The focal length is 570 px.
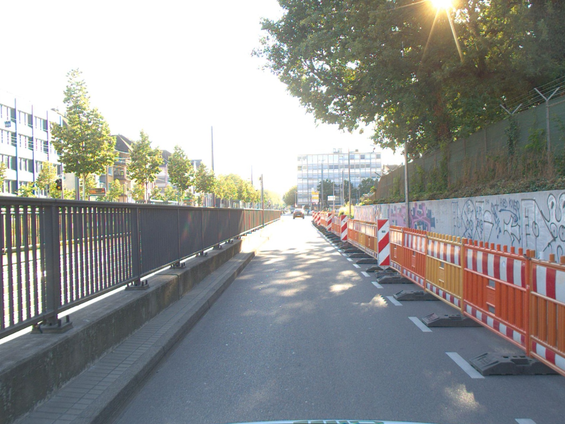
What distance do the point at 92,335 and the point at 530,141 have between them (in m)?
14.0

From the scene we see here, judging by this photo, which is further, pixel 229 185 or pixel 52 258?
pixel 229 185

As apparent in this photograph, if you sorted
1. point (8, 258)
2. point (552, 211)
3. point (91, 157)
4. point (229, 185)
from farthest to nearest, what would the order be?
point (229, 185)
point (91, 157)
point (552, 211)
point (8, 258)

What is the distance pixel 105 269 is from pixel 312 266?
32.3 ft

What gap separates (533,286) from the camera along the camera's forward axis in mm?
5441

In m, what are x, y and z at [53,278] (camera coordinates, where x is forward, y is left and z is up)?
(4.62, 1.82, -0.50)

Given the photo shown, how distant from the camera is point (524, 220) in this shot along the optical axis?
12.1m

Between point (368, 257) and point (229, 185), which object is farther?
point (229, 185)

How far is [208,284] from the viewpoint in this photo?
10.4m

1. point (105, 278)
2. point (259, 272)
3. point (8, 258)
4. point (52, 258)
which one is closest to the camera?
point (8, 258)

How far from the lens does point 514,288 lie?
5.95 m

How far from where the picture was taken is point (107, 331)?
5.35 meters

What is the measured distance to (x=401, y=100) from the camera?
19.4 metres

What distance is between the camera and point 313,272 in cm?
1380

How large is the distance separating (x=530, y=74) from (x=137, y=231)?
1446 cm

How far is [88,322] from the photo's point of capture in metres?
5.01

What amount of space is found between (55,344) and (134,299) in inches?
80.6

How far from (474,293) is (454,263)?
936mm

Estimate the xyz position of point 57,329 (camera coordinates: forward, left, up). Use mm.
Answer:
(4562, 1766, -875)

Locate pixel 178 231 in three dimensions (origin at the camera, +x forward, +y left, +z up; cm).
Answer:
(956, 172, -31)

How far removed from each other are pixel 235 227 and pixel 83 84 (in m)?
10.2

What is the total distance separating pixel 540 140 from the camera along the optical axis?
591 inches
